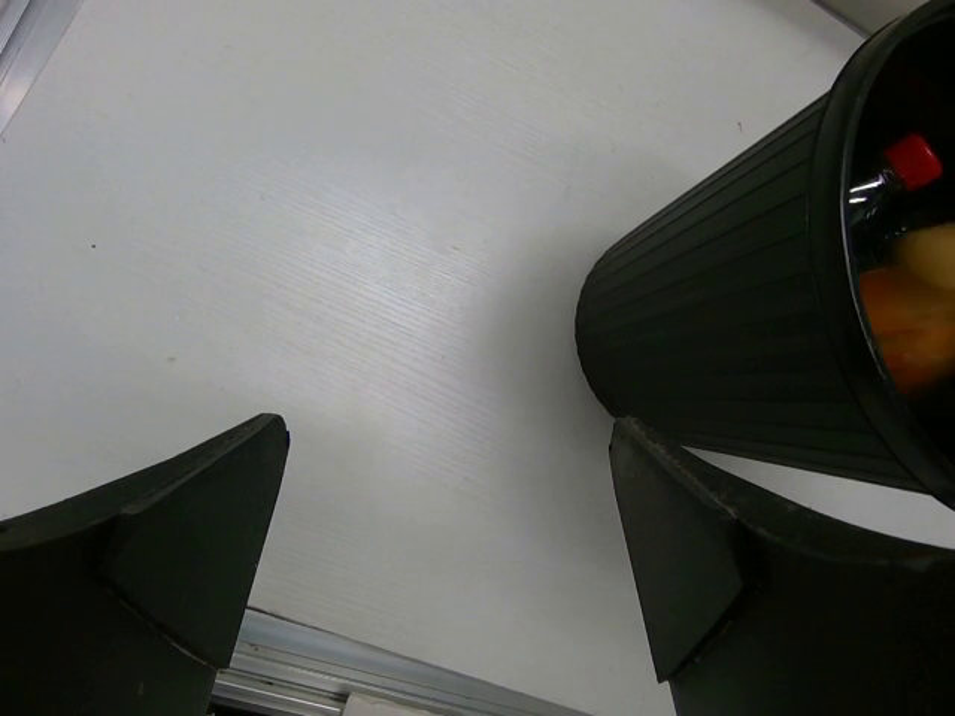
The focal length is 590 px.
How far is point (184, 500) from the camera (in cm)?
9.8
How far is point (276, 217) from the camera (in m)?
0.421
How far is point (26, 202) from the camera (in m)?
0.378
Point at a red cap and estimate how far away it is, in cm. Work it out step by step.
Position in the image: (913, 160)
Edge pixels: (900, 141), (927, 182)
Size in pixels = sqrt((927 - 900)**2 + (182 - 141)**2) = 49 px
Actual size ~ 2.9 cm
Depth = focal length * actual size / size in pixels = 590 * 2.9 / 49 = 34.9 cm
